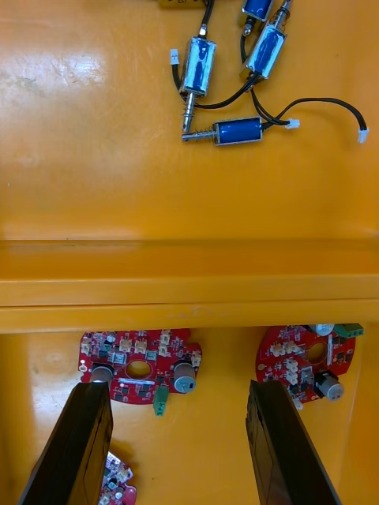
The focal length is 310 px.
Edge to edge, the silver cylinder at 183,375 spans 1.5cm.
